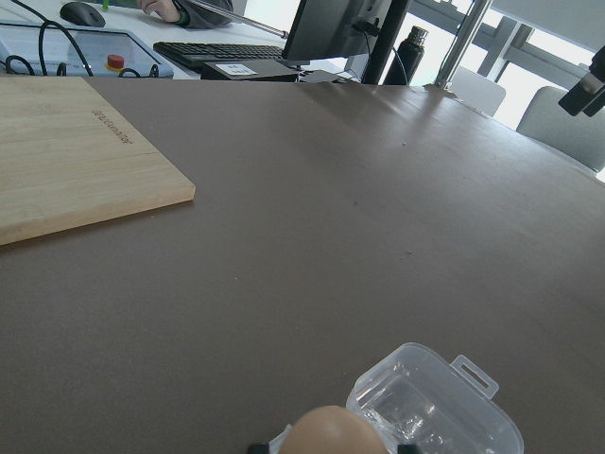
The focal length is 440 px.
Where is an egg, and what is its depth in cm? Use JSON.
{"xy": [328, 429], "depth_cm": 16.2}
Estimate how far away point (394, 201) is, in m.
0.576
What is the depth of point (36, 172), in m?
0.363
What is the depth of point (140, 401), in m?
0.260
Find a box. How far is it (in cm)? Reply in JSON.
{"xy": [427, 404], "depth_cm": 32.3}
